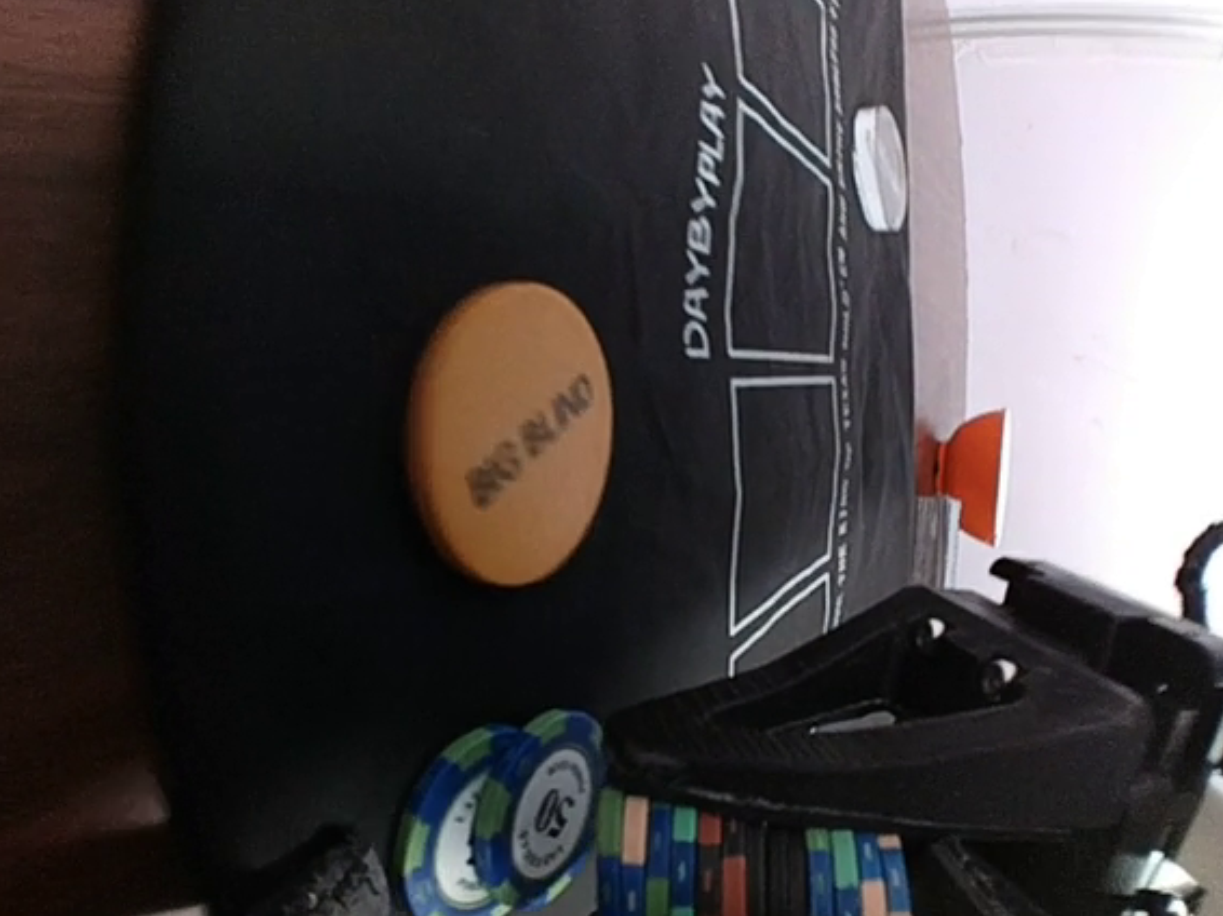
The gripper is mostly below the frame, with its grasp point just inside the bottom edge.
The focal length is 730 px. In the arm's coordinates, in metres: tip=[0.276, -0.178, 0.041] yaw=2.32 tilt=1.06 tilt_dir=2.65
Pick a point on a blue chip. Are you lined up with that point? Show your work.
Blue chip: pixel (536, 819)
Spot straight below the gripper: (647, 889)
Error right in the picture ≈ 0.010 m, ignoring height (the point only appears left of the landing spot because of the viewpoint)
Error up in the picture ≈ -0.002 m
Picture right, in the arm's axes = (cos(yaw), sin(yaw)) = (cos(2.32), sin(2.32)) = (-0.681, 0.732)
Picture up, in the arm's axes = (-sin(yaw), cos(yaw)) = (-0.732, -0.681)
Move = error right × picture right + error up × picture up = 0.010 × (-0.681, 0.732) + (-0.002) × (-0.732, -0.681) = (-0.005, 0.009) m
New position = tip + move = (0.276, -0.178) + (-0.005, 0.009) = (0.271, -0.169) m
Length of the move = √((-0.005)² + 0.009²) = 0.010 m
Lined up (within 0.02 m)? 0.010 < 0.02, so yes
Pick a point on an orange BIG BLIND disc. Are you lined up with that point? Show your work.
Orange BIG BLIND disc: pixel (513, 420)
Spot straight below the gripper: (647, 889)
Error right in the picture ≈ 0.013 m, ignoring height (the point only appears left of the landing spot because of the viewpoint)
Error up in the picture ≈ 0.065 m
Picture right, in the arm's axes = (cos(yaw), sin(yaw)) = (cos(2.32), sin(2.32)) = (-0.681, 0.732)
Picture up, in the arm's axes = (-sin(yaw), cos(yaw)) = (-0.732, -0.681)
Move = error right × picture right + error up × picture up = 0.013 × (-0.681, 0.732) + 0.065 × (-0.732, -0.681) = (-0.056, -0.035) m
New position = tip + move = (0.276, -0.178) + (-0.056, -0.035) = (0.220, -0.213) m
Length of the move = √((-0.056)² + (-0.035)²) = 0.066 m
Lined up (within 0.02 m)? 0.066 ≥ 0.02, so no
